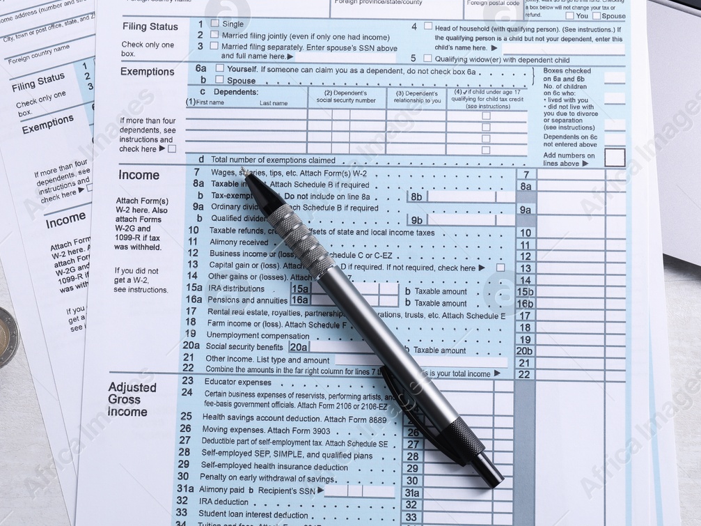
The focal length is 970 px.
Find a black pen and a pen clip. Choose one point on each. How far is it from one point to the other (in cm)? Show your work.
Black pen: pixel (379, 341), depth ≈ 34.7 cm
Pen clip: pixel (417, 416), depth ≈ 35.1 cm
Difference across the image ≈ 3.1 cm
Depth difference = 35.1 − 34.7 = 0.4 cm
Distance = √(difference across the image² + depth difference²) = √(3.1² + 0.4²) = 3.1 cm
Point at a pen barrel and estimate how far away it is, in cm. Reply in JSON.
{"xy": [389, 350], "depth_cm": 34.7}
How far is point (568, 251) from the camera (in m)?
0.356
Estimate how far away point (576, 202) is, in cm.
35.8
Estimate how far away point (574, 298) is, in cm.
35.4
